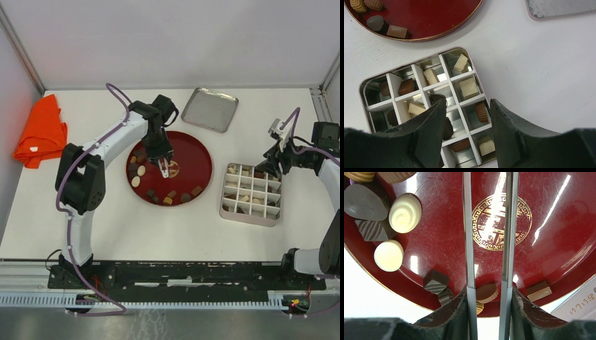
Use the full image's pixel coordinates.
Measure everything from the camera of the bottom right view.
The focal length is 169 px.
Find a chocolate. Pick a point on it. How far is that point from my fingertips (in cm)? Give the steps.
Where the fingertips would meet: pixel (490, 287), depth ≈ 14.9 cm
Chocolate: pixel (405, 212), depth ≈ 15.0 cm
Ahead = object depth - fingertip depth = 15.0 - 14.9 = 0.1 cm
Right of the fingertips ≈ -7.6 cm
Down from the fingertips ≈ -6.6 cm
Distance = √(ahead² + right² + down²) = √(0.1² + (-7.6)² + (-6.6)²) = 10.1 cm
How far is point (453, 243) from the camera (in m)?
0.196
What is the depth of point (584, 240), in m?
0.219
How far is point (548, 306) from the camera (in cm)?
32.0
